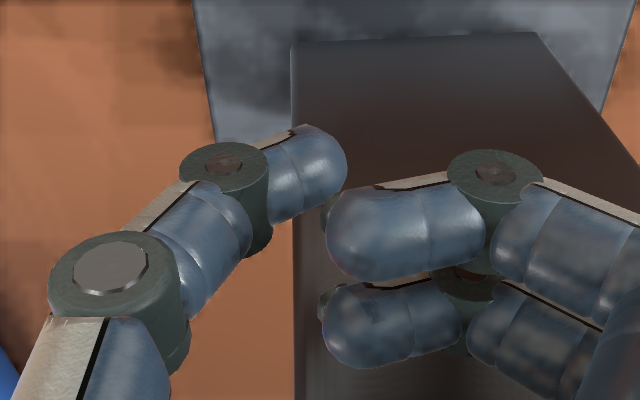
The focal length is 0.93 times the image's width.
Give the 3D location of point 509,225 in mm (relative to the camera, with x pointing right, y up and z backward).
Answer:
(25, -3, -80)

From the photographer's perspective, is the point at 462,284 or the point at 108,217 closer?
the point at 462,284

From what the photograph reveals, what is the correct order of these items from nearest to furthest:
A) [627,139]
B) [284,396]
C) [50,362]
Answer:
[50,362] < [627,139] < [284,396]

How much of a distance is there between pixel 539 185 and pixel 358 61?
12.7 centimetres

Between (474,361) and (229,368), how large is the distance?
0.873 ft

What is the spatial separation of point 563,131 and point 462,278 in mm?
88

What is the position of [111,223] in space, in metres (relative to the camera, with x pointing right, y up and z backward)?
(-0.096, -0.011, -0.276)

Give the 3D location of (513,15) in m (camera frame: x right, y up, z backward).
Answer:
(0.068, 0.065, -0.209)

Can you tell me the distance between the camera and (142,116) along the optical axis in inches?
9.46

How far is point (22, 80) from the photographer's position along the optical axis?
22.8 cm

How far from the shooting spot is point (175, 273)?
3.24 inches

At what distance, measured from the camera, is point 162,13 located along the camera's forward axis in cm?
21.4

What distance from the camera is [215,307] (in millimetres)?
316

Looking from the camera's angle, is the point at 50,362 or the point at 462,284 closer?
the point at 50,362

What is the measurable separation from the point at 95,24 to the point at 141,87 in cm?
2.8

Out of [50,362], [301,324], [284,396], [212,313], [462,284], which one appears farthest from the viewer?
[284,396]

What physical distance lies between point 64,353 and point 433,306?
53mm

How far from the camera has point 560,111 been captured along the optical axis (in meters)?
0.172

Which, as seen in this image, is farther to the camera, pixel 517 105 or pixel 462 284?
pixel 517 105

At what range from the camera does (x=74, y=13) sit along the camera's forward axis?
212 mm

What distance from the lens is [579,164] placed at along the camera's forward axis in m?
0.152

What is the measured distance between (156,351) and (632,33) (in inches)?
8.71

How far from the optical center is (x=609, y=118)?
0.822 ft
